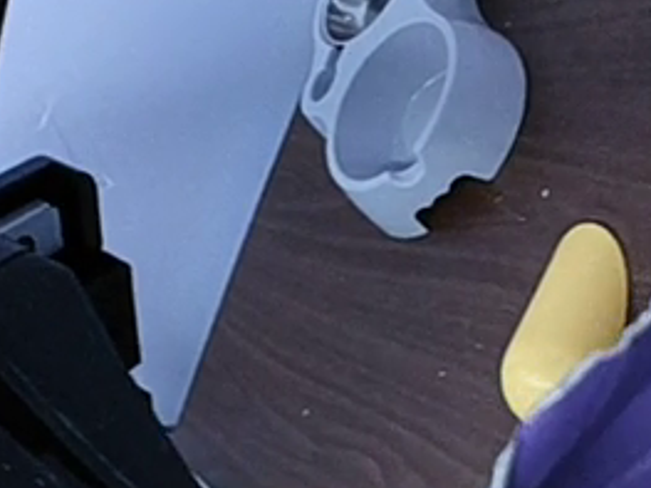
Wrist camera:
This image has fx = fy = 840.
1. So how far is the spot at pixel (357, 45) from the spot at pixel (426, 310)? (Unit: inches)
8.6
2. What's the depth to the spot at pixel (426, 310)? (Unit: inches)
21.3
3. Of the spot at pixel (357, 45) and the spot at pixel (194, 50), which has the smaller depth?
spot at pixel (357, 45)
4. How much farther from the viewer is the spot at pixel (271, 102) than the spot at pixel (285, 429)? (Unit: inches)
8.9
5. At what distance from the camera does the spot at pixel (300, 429) appear? (Unit: inches)
24.1
6. At what distance from the camera does the spot at pixel (211, 95) appear? (Unit: inches)
32.3
7. What is the distance between the spot at pixel (194, 50) and the spot at pixel (271, 102), measured point to point? (Unit: inches)
3.8
